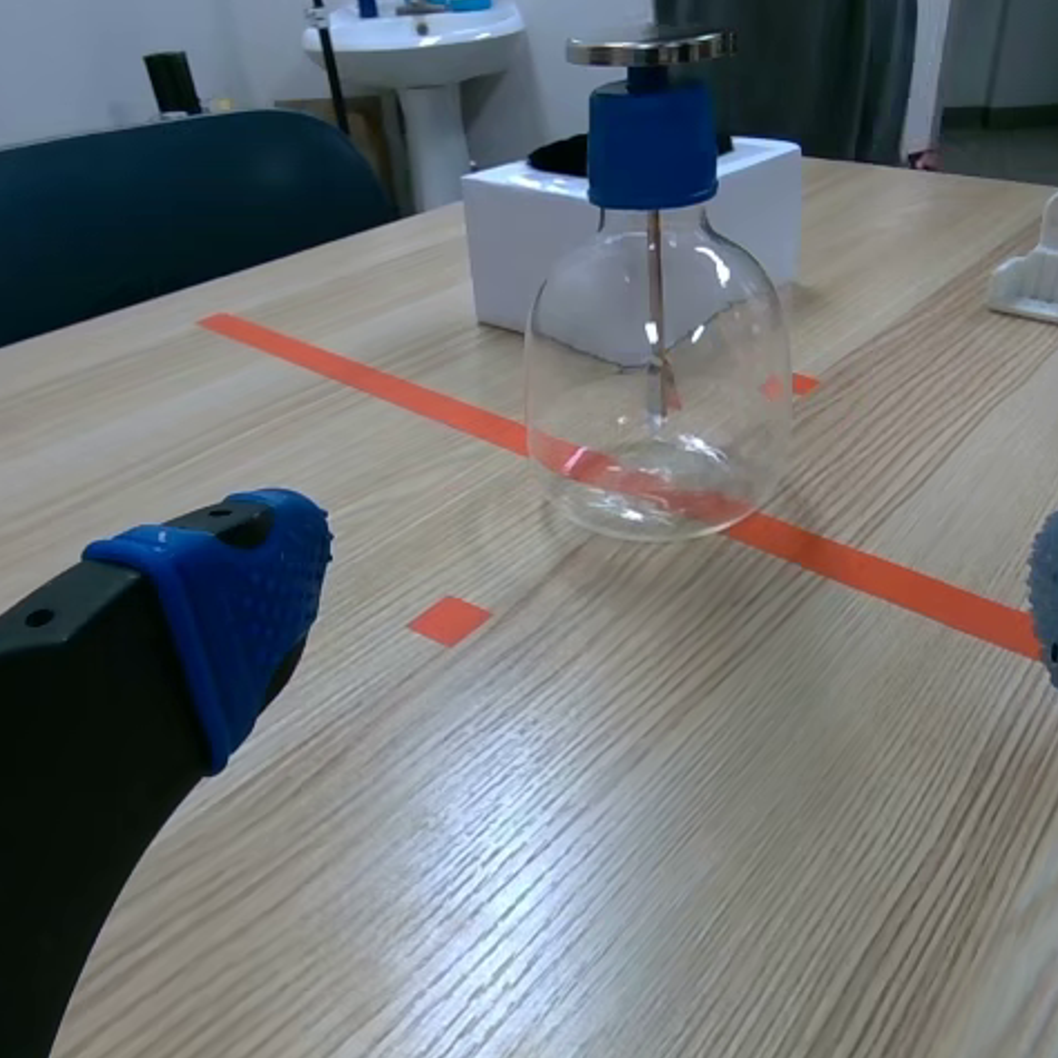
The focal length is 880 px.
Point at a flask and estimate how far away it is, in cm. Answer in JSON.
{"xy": [655, 371], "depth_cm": 27.0}
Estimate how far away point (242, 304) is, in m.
0.53
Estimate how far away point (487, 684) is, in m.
0.25
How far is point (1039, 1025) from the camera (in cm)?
17.0
